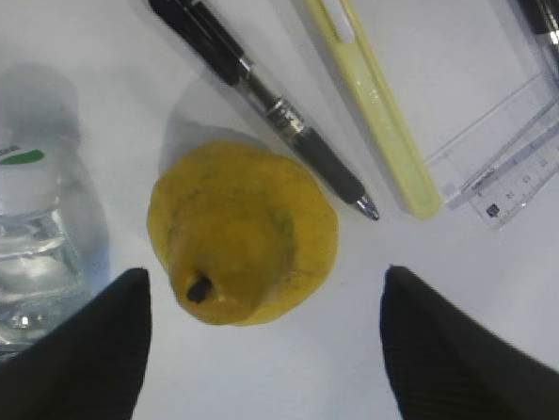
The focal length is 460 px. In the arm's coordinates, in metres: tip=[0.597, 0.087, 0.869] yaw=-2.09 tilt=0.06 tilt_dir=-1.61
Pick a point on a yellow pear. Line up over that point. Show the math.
Yellow pear: pixel (240, 233)
Where the gripper would land: (264, 271)
Offset right in the picture ≈ -0.006 m
Offset up in the picture ≈ 0.009 m
Picture right, in the arm's axes = (cos(yaw), sin(yaw)) = (cos(-2.09), sin(-2.09)) = (-0.496, -0.868)
Picture up, in the arm's axes = (-sin(yaw), cos(yaw)) = (0.868, -0.496)
Move = offset right × picture right + offset up × picture up = -0.006 × (-0.496, -0.868) + 0.009 × (0.868, -0.496) = (0.011, 0.001) m
New position = tip + move = (0.597, 0.087) + (0.011, 0.001) = (0.608, 0.088) m
Length of the move = √(0.011² + 0.001²) = 0.011 m
Lined up before the move (within 0.02 m)? 0.011 < 0.02, so yes
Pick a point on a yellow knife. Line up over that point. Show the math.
Yellow knife: pixel (371, 100)
Where the gripper would land: (264, 271)
Offset right in the picture ≈ 0.048 m
Offset up in the picture ≈ 0.037 m
Picture right, in the arm's axes = (cos(yaw), sin(yaw)) = (cos(-2.09), sin(-2.09)) = (-0.496, -0.868)
Picture up, in the arm's axes = (-sin(yaw), cos(yaw)) = (0.868, -0.496)
Move = offset right × picture right + offset up × picture up = 0.048 × (-0.496, -0.868) + 0.037 × (0.868, -0.496) = (0.008, -0.060) m
New position = tip + move = (0.597, 0.087) + (0.008, -0.060) = (0.605, 0.027) m
Length of the move = √(0.008² + (-0.060)²) = 0.061 m
Lined up before the move (within 0.02 m)? 0.061 ≥ 0.02, so no
